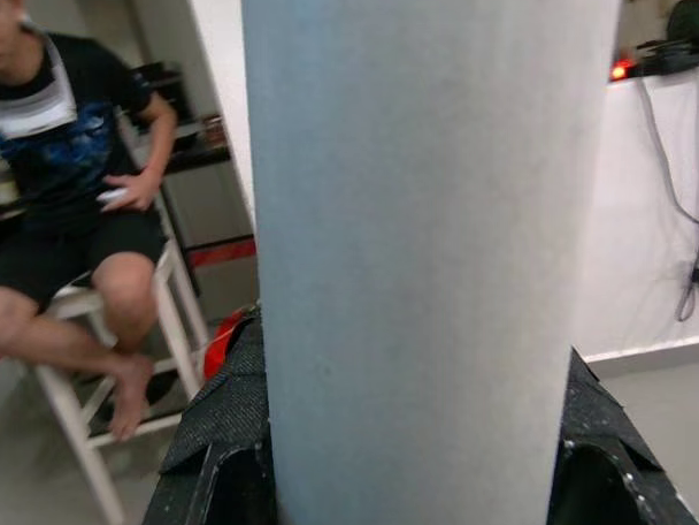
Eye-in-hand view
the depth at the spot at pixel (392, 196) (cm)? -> Maybe 6 cm.
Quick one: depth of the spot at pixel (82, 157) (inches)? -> Around 44 in.
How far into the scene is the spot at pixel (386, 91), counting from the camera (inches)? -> I'd estimate 2 in.
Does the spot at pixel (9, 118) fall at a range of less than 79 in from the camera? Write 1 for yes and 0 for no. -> 1
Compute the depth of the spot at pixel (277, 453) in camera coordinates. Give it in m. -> Roughly 0.06 m from the viewpoint.
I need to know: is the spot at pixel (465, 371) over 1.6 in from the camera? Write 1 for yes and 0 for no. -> 1
